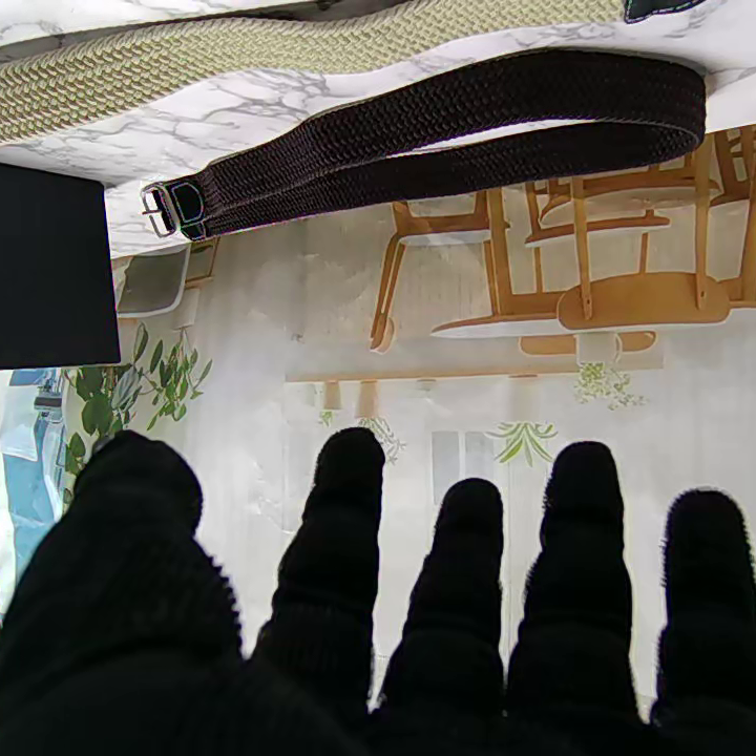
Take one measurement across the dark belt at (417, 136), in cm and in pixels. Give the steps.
Physical span ≈ 35.8 cm
Opposite edges: (191, 174), (703, 89)
Span in pixels = √((703 − 191)² + (174 − 89)²) = 519 px
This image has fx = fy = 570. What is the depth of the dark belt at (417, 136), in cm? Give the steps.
Distance = focal length × physical span / span in pixels = 570 × 35.8 / 519 = 39.3 cm
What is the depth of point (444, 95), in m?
0.305
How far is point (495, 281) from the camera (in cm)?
69.3
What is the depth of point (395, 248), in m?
0.753
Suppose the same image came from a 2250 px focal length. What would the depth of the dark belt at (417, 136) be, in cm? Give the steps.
Distance = focal length × physical span / span in pixels = 2250 × 35.8 / 519 = 155.2 cm
